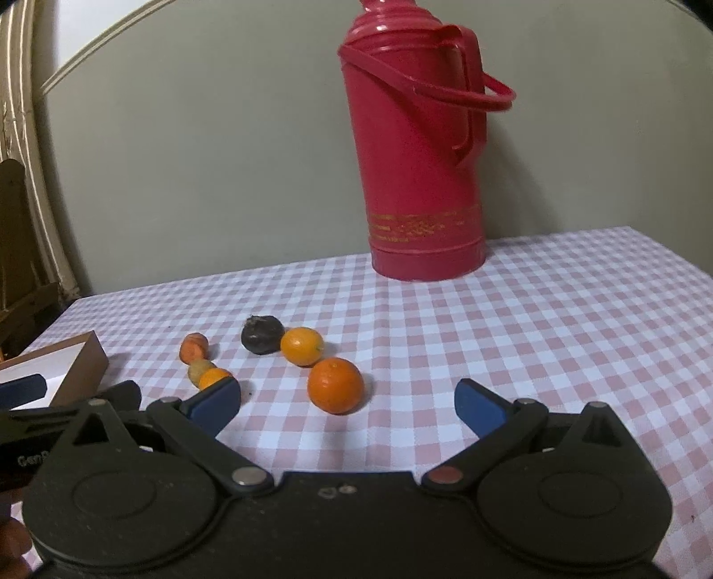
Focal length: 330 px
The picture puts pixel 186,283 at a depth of 51.9 centimetres.
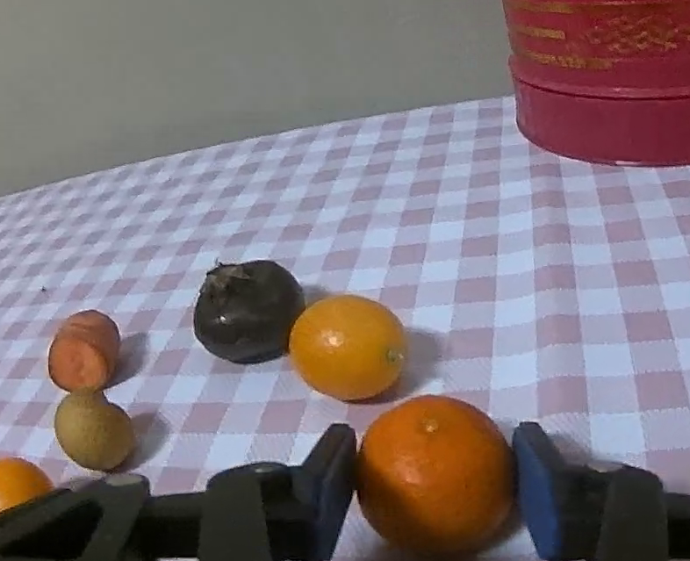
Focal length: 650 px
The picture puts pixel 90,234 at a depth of 38.7 centimetres.
